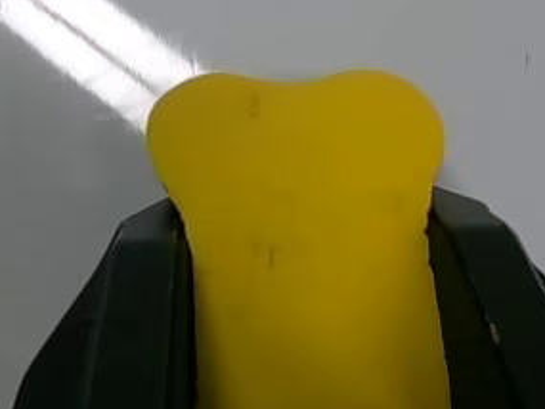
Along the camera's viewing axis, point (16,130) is 11.4 cm out.
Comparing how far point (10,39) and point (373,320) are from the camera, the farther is point (10,39).
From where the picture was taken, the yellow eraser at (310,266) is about 8.3 cm away.
